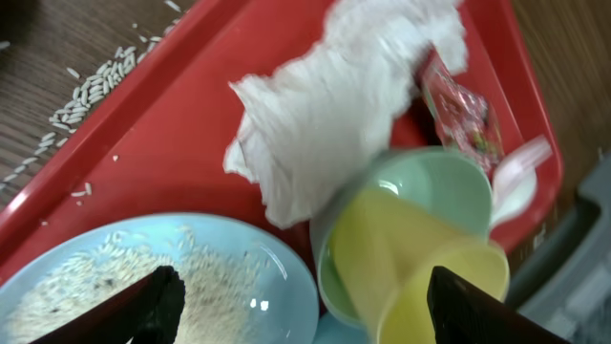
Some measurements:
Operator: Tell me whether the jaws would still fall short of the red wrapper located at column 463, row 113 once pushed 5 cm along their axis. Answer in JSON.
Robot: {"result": true}
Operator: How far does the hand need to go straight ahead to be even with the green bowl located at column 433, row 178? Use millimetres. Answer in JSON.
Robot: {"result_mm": 117}
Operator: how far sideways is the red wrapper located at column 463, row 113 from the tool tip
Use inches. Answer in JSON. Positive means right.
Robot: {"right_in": 4.0}
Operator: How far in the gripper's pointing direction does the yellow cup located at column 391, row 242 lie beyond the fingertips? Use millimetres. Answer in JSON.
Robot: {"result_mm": 42}
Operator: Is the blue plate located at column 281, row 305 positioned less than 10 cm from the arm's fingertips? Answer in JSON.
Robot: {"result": false}
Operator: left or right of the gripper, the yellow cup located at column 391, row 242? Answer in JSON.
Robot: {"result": "right"}
